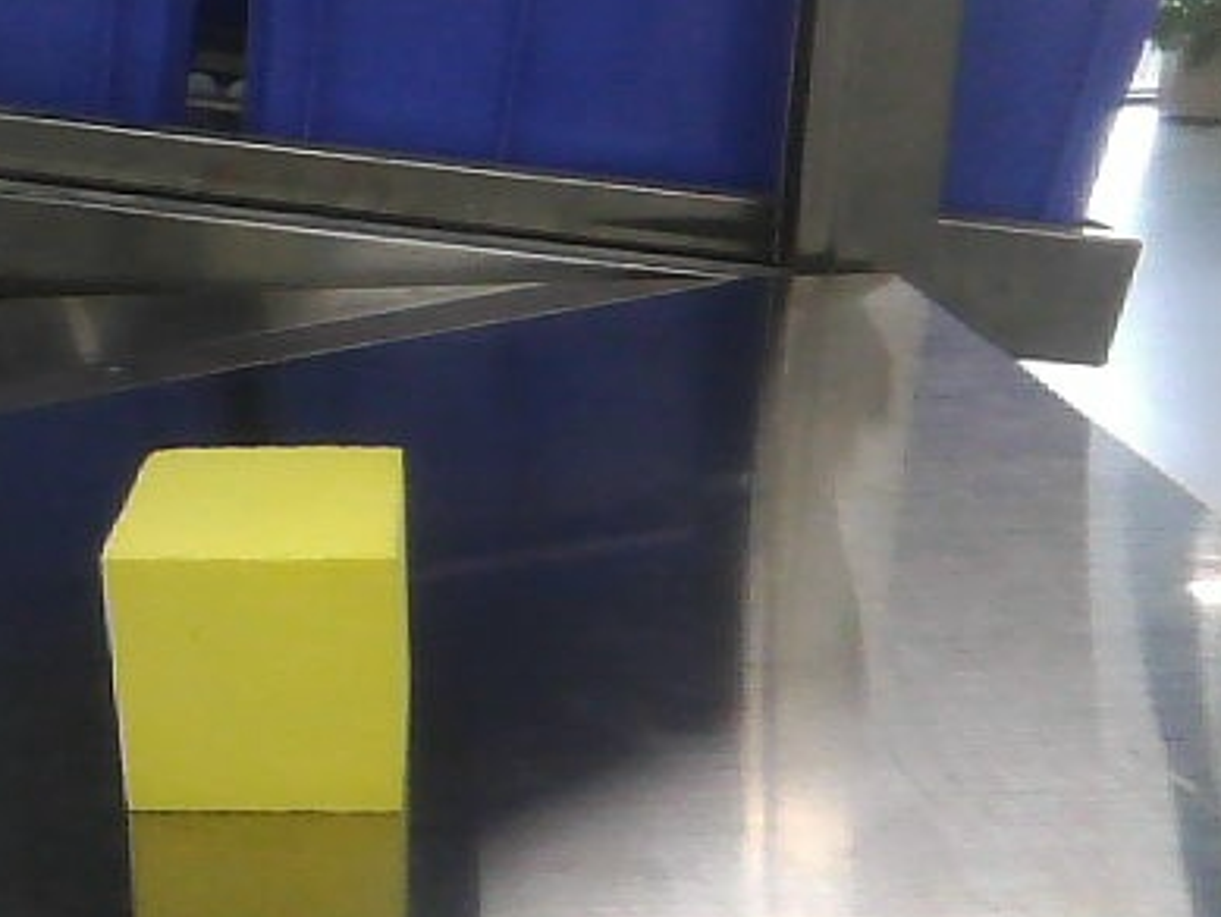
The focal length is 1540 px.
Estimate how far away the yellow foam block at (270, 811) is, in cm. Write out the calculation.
True size ≈ 5.9 cm
Edge pixels: (130, 811), (409, 811)
Size in pixels = 409 − 130 = 279 px
Distance = focal length × true size / size in pixels = 1540 × 5.9 / 279 = 32.6 cm
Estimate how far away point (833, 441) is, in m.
0.762
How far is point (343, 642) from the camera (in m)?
0.313
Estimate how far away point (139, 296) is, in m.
0.729
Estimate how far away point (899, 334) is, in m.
0.747
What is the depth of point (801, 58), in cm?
72.1
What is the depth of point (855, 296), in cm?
73.8
